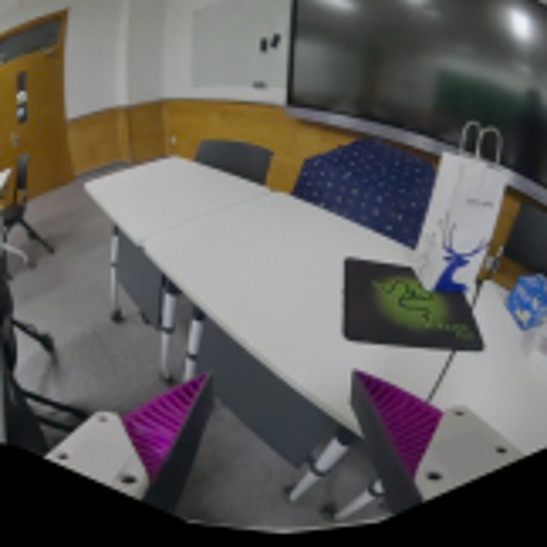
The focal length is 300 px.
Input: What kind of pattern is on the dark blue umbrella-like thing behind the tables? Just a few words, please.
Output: Small pale dots
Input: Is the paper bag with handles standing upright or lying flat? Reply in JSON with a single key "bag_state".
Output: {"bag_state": "upright"}
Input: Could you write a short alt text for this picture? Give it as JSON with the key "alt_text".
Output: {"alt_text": "View past two gripper fingers with magenta inner surfaces toward white tables in a room with a large dark screen on the wall."}
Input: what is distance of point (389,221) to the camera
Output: About 1.13 metres.
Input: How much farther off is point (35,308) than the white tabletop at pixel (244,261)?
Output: About 0.84 metres.
